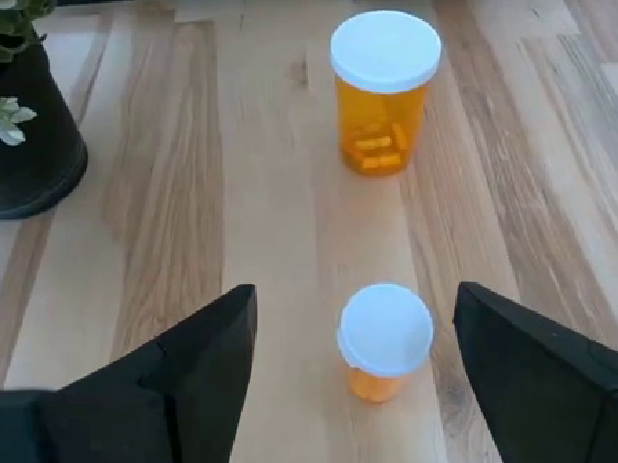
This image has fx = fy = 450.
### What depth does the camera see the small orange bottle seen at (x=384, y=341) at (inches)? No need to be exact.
5 inches

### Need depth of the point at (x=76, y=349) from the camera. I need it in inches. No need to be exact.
8 inches

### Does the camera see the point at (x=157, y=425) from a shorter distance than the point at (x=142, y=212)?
Yes

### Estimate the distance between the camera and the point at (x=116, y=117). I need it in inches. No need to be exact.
10 inches

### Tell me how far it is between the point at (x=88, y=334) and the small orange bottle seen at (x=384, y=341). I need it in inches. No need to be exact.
5 inches

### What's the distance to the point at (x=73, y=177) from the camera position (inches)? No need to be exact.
9 inches

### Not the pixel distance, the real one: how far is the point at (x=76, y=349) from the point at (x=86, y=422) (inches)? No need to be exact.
7 inches

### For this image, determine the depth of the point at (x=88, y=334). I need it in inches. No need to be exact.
8 inches

